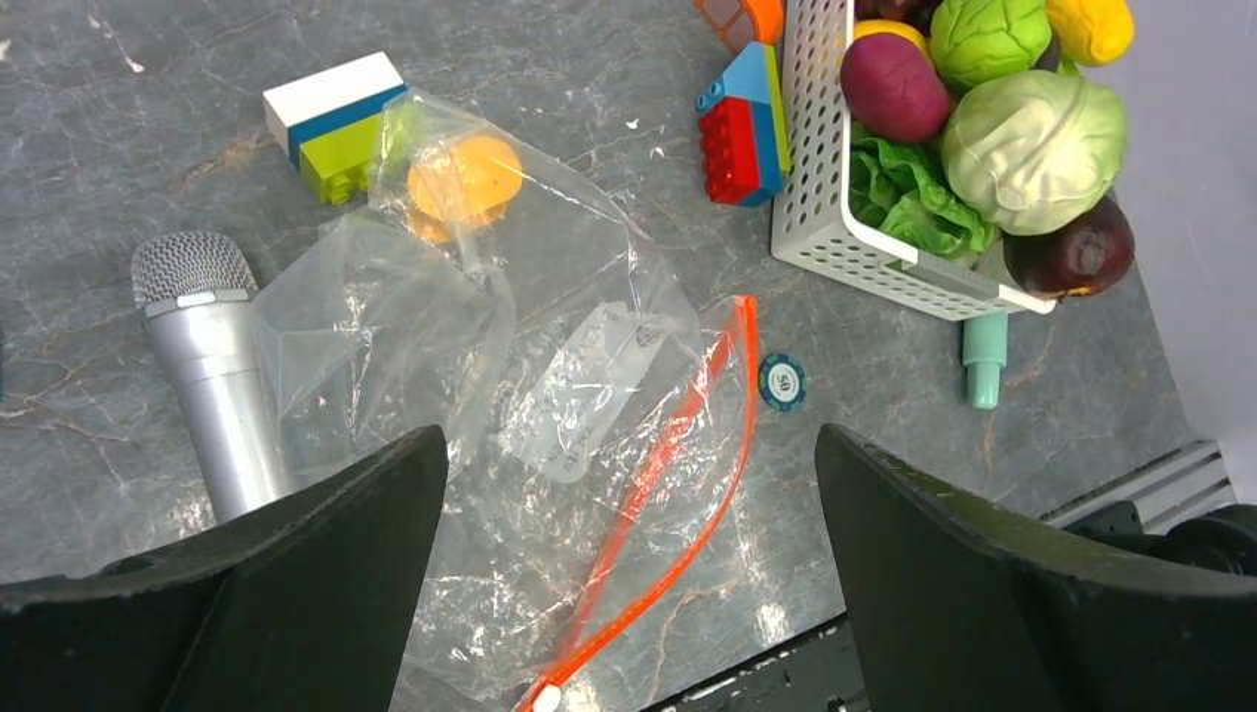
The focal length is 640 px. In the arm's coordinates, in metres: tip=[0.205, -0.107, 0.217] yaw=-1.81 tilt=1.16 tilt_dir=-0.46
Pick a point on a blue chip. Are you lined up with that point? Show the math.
Blue chip: at (783, 381)
Where the gripper would land if lowered vertically: (459, 477)
Gap right in the picture ≈ 0.214 m
Gap up in the picture ≈ 0.067 m
Picture right, in the arm's axes = (cos(yaw), sin(yaw)) = (cos(-1.81), sin(-1.81)) = (-0.237, -0.972)
Picture up, in the arm's axes = (-sin(yaw), cos(yaw)) = (0.972, -0.237)
Move = gap right × picture right + gap up × picture up = 0.214 × (-0.237, -0.972) + 0.067 × (0.972, -0.237) = (0.014, -0.224) m
Target = tip + move = (0.205, -0.107) + (0.014, -0.224) = (0.219, -0.331) m
Distance to move = √(0.014² + (-0.224)²) = 0.224 m
Lined up (within 0.02 m)? 0.224 ≥ 0.02, so no
